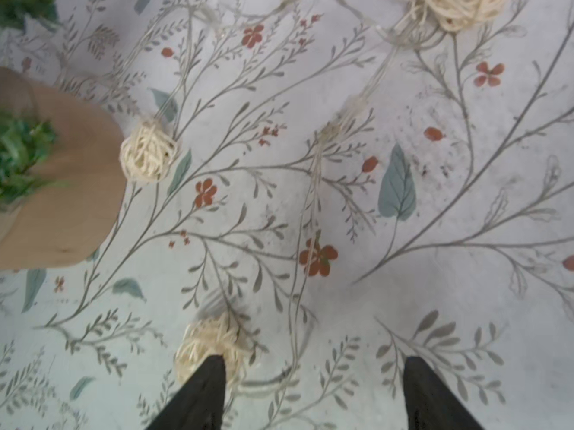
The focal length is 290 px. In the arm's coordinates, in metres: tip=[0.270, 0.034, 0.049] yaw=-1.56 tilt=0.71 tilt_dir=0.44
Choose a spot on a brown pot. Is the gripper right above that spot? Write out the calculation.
Brown pot: at (54, 228)
Where the gripper would land: (347, 342)
Error right in the picture ≈ -0.157 m
Error up in the picture ≈ 0.051 m
Picture right, in the arm's axes = (cos(yaw), sin(yaw)) = (cos(-1.56), sin(-1.56)) = (0.011, -1.000)
Picture up, in the arm's axes = (-sin(yaw), cos(yaw)) = (1.000, 0.011)
Move = error right * picture right + error up * picture up = -0.157 * (0.011, -1.000) + 0.051 * (1.000, 0.011) = (0.049, 0.158) m
New position = tip + move = (0.270, 0.034) + (0.049, 0.158) = (0.319, 0.192) m
Distance to move = sqrt(0.049^2 + 0.158^2) = 0.165 m
Lined up (within 0.02 m)? 0.165 >= 0.02, so no
